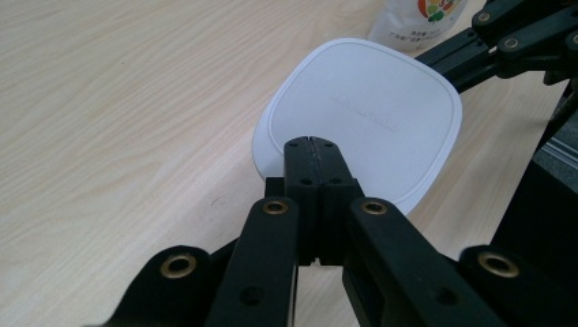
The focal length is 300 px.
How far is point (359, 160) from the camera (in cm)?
11.1
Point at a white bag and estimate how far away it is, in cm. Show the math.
Position in the image: (412, 23)
Edge pixels: (374, 25), (453, 25)
Size in the image = 453 - 374 = 79 px
Physical size ≈ 8.3 cm
Depth = focal length · physical size / size in the image = 300 · 8.3 / 79 = 31.5 cm
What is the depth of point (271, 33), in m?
0.341
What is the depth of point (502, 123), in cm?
29.6
